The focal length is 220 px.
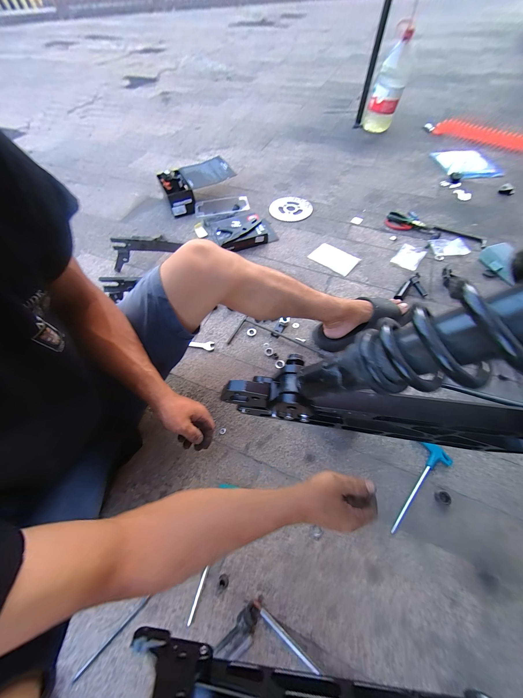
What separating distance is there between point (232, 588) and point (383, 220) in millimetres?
1129

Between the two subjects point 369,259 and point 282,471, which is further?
point 369,259

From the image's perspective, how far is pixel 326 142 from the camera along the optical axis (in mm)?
1204

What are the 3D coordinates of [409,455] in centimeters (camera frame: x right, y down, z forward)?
(31.0, 22.2, 47.0)

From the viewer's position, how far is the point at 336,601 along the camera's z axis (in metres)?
0.372

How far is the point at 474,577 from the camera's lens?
378 millimetres

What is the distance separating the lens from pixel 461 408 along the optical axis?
0.716 feet

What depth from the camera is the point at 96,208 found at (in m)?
0.945

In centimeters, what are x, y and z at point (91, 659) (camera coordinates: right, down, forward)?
(-26.1, 47.7, 34.5)

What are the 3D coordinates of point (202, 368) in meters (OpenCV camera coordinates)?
(-0.153, 0.050, 0.585)

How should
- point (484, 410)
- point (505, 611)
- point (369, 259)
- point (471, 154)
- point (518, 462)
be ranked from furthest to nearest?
1. point (471, 154)
2. point (369, 259)
3. point (518, 462)
4. point (505, 611)
5. point (484, 410)

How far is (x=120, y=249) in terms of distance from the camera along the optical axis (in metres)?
0.715

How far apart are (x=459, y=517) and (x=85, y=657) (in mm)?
665

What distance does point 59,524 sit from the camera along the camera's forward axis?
0.702ft

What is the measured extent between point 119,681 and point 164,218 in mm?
1189

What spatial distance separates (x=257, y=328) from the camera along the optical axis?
2.082ft

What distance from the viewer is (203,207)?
0.847 meters

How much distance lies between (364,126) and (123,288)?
160.8 centimetres

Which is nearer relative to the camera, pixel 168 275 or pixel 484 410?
pixel 484 410

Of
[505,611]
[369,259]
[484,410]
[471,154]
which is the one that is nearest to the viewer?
[484,410]

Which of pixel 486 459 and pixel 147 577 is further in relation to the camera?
pixel 486 459

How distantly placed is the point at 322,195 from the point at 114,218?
0.864 meters

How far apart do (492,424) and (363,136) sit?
1.619 metres
